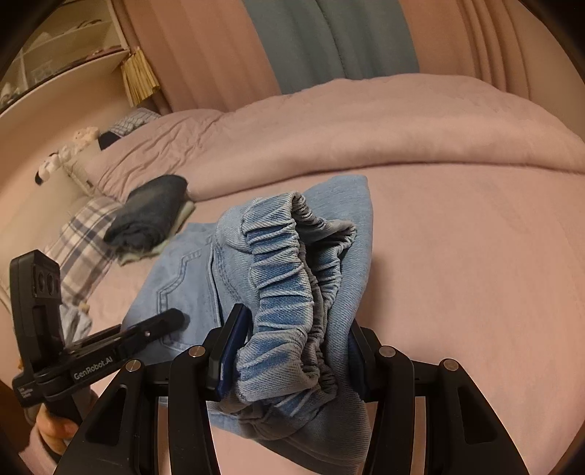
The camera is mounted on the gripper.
Need to know if pixel column 463, row 263 is further from the camera than pixel column 306, row 422. -> yes
Pixel column 190, row 108 is how far from pixel column 463, row 263? -> roughly 160.2 centimetres
Distance of pixel column 135, row 136 from the lens? -> roughly 75.9 centimetres
Could you check which is nearer to the camera, pixel column 260, row 316 or pixel column 199, row 155? -> pixel column 260, row 316
For this photo, is pixel column 190, row 108 or pixel column 225, row 431 closer to the camera? -> pixel column 225, row 431
What's the 3D distance pixel column 260, row 316 to pixel column 199, row 155? -> roughly 78.5 centimetres
